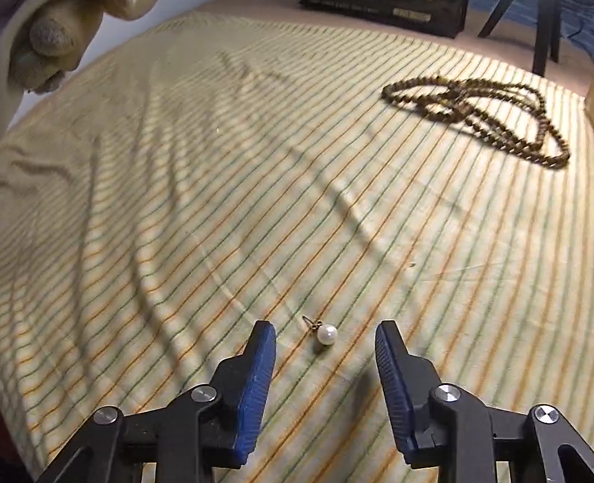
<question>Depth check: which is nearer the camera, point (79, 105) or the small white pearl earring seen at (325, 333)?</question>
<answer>The small white pearl earring seen at (325, 333).</answer>
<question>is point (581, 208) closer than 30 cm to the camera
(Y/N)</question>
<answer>Y.</answer>
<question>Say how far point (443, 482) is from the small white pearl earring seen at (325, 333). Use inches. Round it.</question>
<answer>Approximately 3 in.</answer>
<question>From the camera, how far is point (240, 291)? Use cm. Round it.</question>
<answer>Approximately 15 cm.</answer>
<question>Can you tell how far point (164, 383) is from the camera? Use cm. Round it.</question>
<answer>Approximately 13 cm.</answer>
